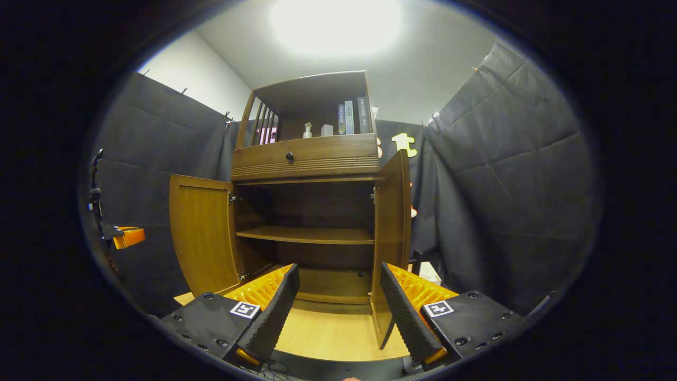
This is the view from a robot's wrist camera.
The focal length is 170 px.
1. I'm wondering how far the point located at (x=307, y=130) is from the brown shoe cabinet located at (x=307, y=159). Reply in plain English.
Estimated: 37.1cm.
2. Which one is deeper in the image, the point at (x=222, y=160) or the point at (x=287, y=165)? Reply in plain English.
The point at (x=222, y=160) sits farther back.
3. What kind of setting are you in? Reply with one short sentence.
I'm indoors, in an area with dark fabric hung along the walls.
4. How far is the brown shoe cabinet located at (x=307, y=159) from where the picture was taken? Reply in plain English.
Roughly 54.6cm.
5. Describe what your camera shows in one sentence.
A brown wooden cabinet stands with its two lower doors open and books on its top shelf, while my black and orange gripper jaws reach in from the bottom of the view.
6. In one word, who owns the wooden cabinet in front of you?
Unknown
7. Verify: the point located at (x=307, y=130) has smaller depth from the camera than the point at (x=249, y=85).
Yep
